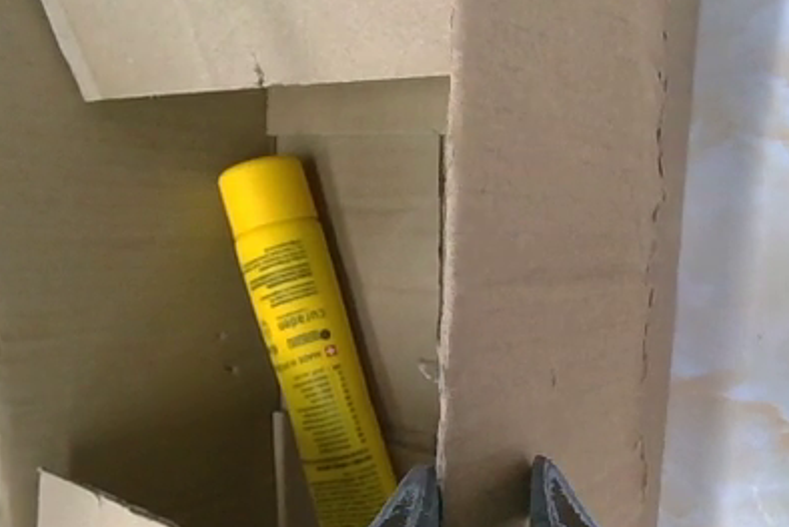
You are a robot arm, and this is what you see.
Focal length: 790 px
Moving the box at (107, 367) away from the photo's centre by pushing: which side is the pusher on, left or right?

right

Should a rope on the box at (107, 367) be pulled leftwards to centre it in the frame?

no

